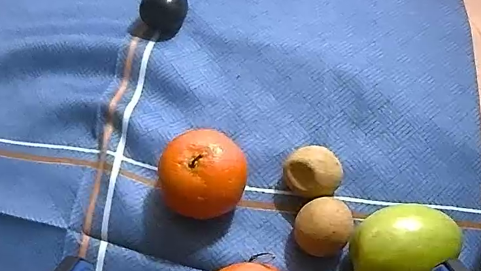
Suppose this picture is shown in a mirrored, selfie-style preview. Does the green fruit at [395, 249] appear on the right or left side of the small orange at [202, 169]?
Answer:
Left.
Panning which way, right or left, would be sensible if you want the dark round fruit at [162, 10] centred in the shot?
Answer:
Left.
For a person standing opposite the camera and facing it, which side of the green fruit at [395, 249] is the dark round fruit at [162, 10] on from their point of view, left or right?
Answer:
Right.
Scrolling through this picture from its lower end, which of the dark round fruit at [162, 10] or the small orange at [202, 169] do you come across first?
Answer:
The small orange.
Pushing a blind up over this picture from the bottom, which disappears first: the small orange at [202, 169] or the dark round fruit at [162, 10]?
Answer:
The small orange.
